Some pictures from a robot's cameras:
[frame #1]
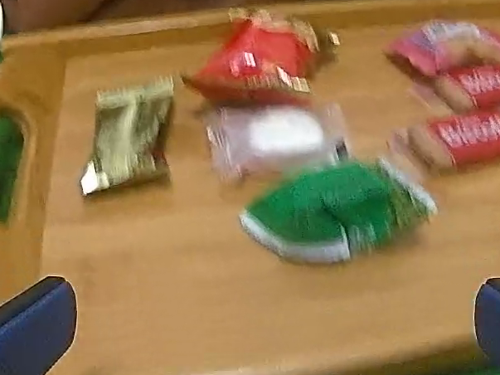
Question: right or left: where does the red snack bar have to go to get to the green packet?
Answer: left

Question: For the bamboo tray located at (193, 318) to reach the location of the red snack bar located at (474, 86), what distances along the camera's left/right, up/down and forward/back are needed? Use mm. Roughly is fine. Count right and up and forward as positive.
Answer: [135, 91, 111]

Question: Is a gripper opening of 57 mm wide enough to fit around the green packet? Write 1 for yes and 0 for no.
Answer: 1

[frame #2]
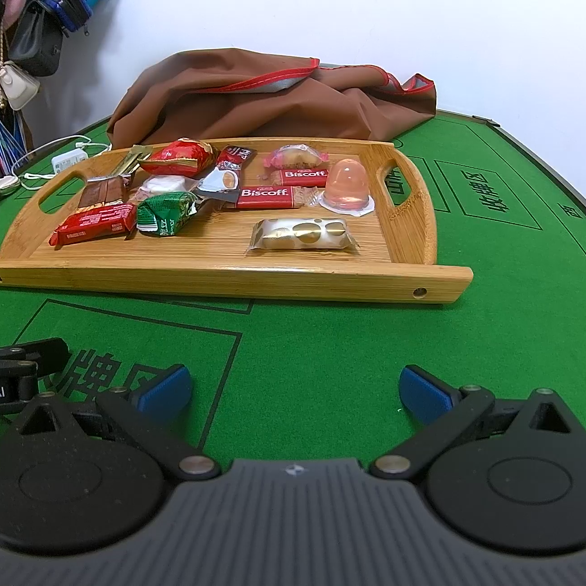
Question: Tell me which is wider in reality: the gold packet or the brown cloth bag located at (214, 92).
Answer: brown cloth bag

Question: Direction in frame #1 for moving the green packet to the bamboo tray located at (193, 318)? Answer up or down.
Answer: down

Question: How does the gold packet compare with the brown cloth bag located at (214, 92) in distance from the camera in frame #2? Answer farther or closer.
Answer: closer

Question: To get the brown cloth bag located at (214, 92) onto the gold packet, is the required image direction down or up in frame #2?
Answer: down

